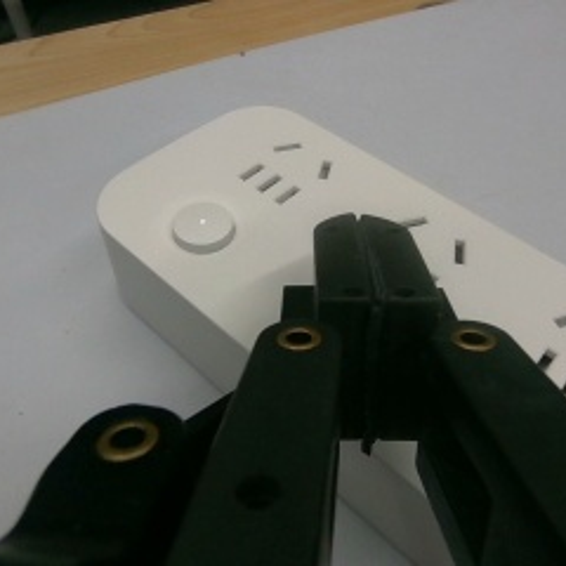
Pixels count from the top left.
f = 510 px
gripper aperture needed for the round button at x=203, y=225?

0.6 inches

